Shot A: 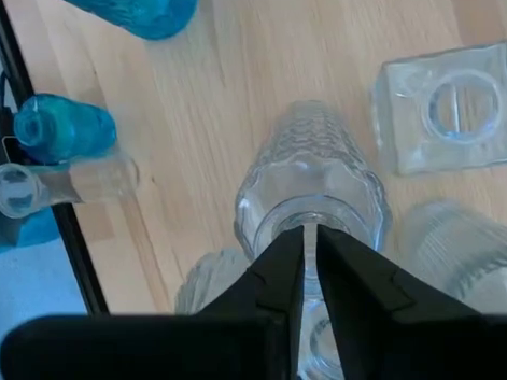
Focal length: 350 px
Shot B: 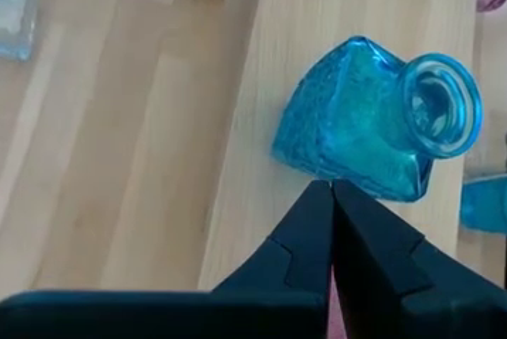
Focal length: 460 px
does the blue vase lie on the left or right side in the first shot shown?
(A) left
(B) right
A
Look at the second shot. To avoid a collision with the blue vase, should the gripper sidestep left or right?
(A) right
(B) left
B
